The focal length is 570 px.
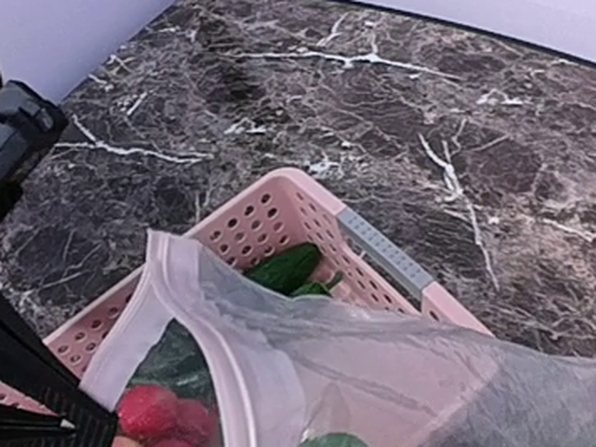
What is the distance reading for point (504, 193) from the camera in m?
0.451

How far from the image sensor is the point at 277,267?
0.420m

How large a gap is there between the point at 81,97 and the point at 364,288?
0.485 meters

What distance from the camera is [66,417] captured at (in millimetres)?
188

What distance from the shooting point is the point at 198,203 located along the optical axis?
1.710ft

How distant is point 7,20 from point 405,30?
1.630ft

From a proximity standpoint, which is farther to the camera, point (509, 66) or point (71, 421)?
point (509, 66)

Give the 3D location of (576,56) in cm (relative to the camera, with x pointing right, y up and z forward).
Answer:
(30.1, 17.9, 55.1)

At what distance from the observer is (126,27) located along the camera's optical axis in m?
0.803

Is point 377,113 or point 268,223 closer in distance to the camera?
point 268,223

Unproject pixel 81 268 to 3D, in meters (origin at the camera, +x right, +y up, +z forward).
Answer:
(-0.202, -0.041, 0.507)

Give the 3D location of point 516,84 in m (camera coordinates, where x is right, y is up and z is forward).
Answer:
(0.215, 0.136, 0.525)

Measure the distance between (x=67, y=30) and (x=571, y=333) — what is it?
2.332 feet

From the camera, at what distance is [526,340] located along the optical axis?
1.217 ft

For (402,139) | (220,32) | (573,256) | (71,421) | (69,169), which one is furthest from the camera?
(220,32)

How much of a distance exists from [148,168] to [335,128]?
193mm

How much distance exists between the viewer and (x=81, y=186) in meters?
0.580

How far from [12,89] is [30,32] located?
62.0 centimetres

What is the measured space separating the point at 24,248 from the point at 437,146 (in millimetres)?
419

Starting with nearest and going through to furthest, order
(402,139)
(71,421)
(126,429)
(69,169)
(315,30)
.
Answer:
(71,421) < (126,429) < (402,139) < (69,169) < (315,30)

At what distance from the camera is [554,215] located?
427 mm

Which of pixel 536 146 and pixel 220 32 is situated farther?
pixel 220 32

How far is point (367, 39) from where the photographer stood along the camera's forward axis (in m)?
0.617
